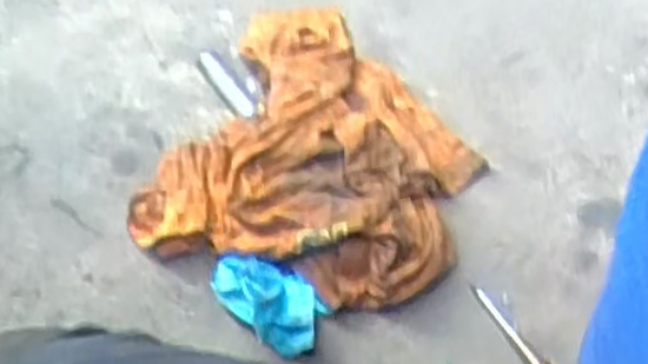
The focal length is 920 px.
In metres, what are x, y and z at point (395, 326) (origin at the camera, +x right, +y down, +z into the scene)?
(0.067, 0.136, 0.861)

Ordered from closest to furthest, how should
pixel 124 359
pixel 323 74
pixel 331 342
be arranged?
pixel 124 359, pixel 331 342, pixel 323 74

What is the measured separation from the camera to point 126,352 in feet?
1.377

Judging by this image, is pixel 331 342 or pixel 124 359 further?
pixel 331 342

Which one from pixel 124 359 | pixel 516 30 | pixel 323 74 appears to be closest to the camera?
pixel 124 359

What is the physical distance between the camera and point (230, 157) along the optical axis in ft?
2.921

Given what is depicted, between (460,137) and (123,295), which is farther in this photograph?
(460,137)

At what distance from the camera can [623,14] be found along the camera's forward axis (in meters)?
1.108

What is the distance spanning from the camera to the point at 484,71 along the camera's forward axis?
1.026m

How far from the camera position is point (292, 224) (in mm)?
856

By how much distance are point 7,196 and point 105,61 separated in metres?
0.194

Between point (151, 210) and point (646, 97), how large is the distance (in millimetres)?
551

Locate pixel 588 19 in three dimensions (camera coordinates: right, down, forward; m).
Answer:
(0.314, -0.193, 1.101)

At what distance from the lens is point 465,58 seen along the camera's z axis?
1.031 m

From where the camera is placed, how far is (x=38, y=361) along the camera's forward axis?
406mm

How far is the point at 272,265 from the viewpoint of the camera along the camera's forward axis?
859 mm

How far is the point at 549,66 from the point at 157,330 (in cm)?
53.0

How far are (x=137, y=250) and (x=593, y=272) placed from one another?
1.455 feet

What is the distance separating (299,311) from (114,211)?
8.91 inches

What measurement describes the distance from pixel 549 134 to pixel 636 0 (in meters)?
0.253

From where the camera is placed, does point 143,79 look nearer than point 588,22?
Yes

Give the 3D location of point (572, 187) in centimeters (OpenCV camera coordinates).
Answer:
(25.7, 0.6, 95.6)

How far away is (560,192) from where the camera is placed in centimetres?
95.3
